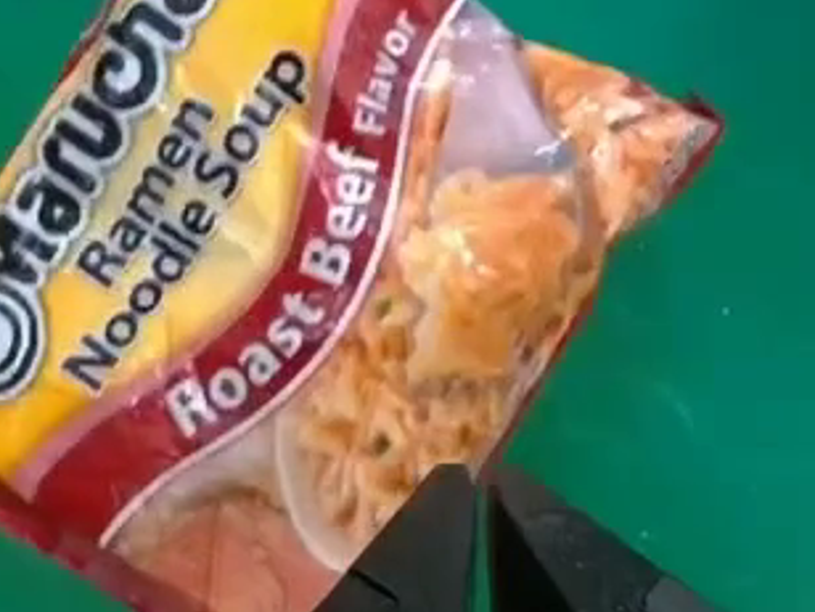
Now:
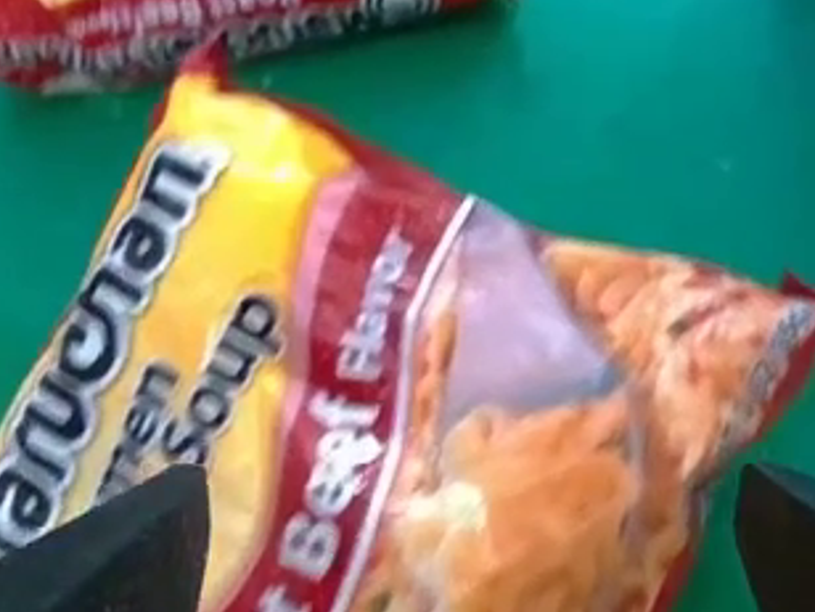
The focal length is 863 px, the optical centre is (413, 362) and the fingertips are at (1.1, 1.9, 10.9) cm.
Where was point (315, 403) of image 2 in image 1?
[330, 150]
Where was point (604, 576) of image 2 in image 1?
[543, 302]
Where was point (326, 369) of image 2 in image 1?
[342, 123]
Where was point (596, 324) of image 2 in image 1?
[554, 114]
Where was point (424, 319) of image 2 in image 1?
[424, 92]
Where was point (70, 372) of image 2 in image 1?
[105, 96]
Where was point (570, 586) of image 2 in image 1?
[519, 307]
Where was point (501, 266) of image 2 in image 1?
[486, 56]
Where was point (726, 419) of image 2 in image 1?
[640, 199]
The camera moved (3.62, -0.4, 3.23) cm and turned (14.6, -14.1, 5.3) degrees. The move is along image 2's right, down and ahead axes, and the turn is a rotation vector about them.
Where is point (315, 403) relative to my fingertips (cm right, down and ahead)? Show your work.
In image 1: (330, 150)
Lens distortion: small
Without the rotation = (330, 150) rotated by (-14.6, 14.1, -5.3) degrees = (535, 373)
Disparity in x = 535 − 315 = 220 px
Pixels from centre = 535 − 413 = 122 px
Depth = (focal length × move right − pixels from centre × move ahead) ÷ disparity = (863 × 3.62 − 122 × 3.23) ÷ 220 = (3124.06 − 394.06) ÷ 220 = 2730 ÷ 220 = 12.4 cm
Right of the camera = (x − centre x) × depth ÷ focal length = (315 − 413) × 12.4 ÷ 863 = -1.4 cm
Down from the camera = (y − centre y) × depth ÷ focal length = (403 − 362) × 12.4 ÷ 863 = 0.6 cm
Offset = (right, down, depth) − fingertips = (-1.4, 0.6, 12.4) − (1.1, 1.9, 10.9) = (-2.5, -1.3, 1.5) cm
Between the fingers? no
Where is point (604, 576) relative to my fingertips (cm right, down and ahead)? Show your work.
In image 1: (543, 302)
Lens distortion: small
Without the rotation = (543, 302) rotated by (-14.6, 14.1, -5.3) degrees = (782, 505)
Disparity in x = 782 − 604 = 178 px
Pixels from centre = 782 − 413 = 369 px
Depth = (focal length × move right − pixels from centre × move ahead) ÷ disparity = (863 × 3.62 − 369 × 3.23) ÷ 178 = (3124.06 − 1191.87) ÷ 178 = 1932.19 ÷ 178 = 10.9 cm
Right of the camera = (x − centre x) × depth ÷ focal length = (604 − 413) × 10.9 ÷ 863 = 2.4 cm
Down from the camera = (y − centre y) × depth ÷ focal length = (576 − 362) × 10.9 ÷ 863 = 2.7 cm
Offset = (right, down, depth) − fingertips = (2.4, 2.7, 10.9) − (1.1, 1.9, 10.9) = (1.3, 0.8, 0.0) cm
Between the fingers? yes
